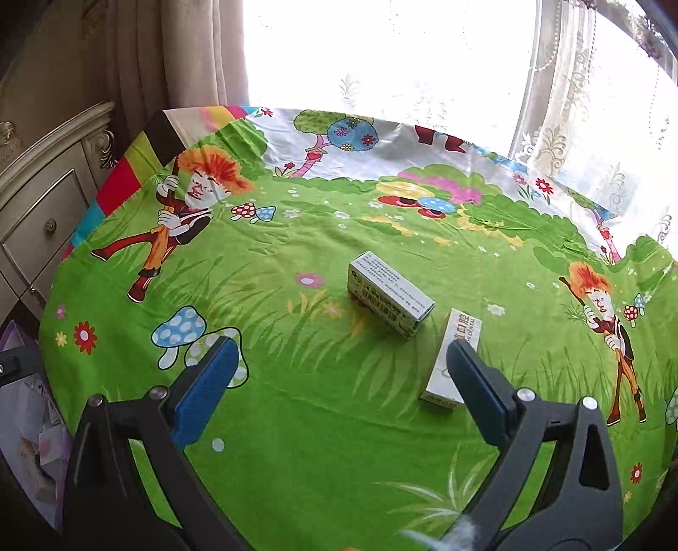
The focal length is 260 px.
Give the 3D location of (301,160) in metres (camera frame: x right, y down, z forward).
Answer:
(-0.073, -0.179, 0.425)

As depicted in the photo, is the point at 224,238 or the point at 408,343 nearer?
the point at 408,343

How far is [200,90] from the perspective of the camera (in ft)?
1.041

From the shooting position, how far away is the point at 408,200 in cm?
35.7

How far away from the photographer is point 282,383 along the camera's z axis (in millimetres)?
167

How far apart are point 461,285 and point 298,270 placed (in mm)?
162

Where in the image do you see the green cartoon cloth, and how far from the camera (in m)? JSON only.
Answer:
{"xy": [297, 382], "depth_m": 0.168}

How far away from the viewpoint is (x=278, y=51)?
0.428m

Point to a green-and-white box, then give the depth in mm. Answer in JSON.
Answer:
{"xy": [390, 295], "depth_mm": 187}

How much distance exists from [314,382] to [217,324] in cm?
9.4

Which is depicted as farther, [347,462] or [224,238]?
[224,238]

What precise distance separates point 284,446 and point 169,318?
151 mm

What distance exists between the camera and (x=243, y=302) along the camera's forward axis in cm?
21.5

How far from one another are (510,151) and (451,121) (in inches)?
6.47

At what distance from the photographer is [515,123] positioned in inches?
16.44

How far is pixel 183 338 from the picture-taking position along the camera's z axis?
0.182 m

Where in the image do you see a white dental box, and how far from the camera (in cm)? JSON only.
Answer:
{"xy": [438, 376], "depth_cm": 15.9}

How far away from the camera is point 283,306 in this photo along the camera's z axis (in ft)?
0.702

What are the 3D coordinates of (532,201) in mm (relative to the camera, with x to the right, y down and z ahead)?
(340, -112, 368)

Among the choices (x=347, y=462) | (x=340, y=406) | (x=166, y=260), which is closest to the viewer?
(x=347, y=462)

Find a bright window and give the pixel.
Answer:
(382, 55)
